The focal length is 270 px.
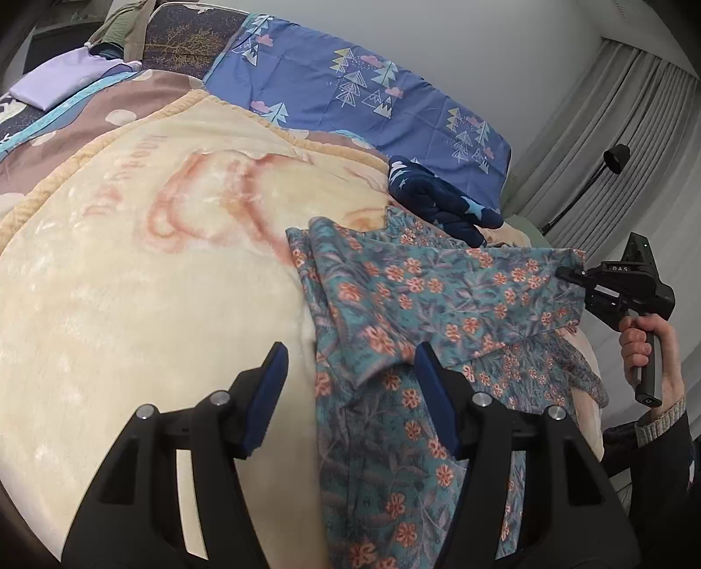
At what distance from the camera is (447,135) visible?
1088 mm

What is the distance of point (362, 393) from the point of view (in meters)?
0.164

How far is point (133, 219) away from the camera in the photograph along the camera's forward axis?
0.568 feet

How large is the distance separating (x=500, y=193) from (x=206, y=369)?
153.4 centimetres

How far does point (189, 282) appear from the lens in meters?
0.161

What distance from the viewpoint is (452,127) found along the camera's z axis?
3.556 feet

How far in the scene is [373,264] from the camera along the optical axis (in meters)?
0.252

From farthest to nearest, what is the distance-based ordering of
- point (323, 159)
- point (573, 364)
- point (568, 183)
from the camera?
point (568, 183), point (323, 159), point (573, 364)

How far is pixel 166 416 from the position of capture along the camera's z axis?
0.203ft

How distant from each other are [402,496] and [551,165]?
6.075 ft

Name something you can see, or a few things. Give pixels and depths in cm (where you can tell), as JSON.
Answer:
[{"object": "lilac cloth", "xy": [61, 79]}, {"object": "blue tree-print pillow", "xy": [364, 83], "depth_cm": 89.6}, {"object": "cream blanket", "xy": [154, 263], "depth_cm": 15.5}, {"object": "teal floral garment", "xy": [394, 315]}]

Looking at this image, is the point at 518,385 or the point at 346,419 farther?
the point at 518,385

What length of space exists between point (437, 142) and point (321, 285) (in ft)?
3.790

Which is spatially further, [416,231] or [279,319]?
[416,231]

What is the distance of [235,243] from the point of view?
20.7 cm

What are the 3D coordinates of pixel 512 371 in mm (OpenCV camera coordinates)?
(211, 124, 289)

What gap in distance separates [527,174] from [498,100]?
0.539 metres

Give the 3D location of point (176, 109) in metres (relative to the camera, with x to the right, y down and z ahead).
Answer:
(-0.368, -0.354, 0.394)
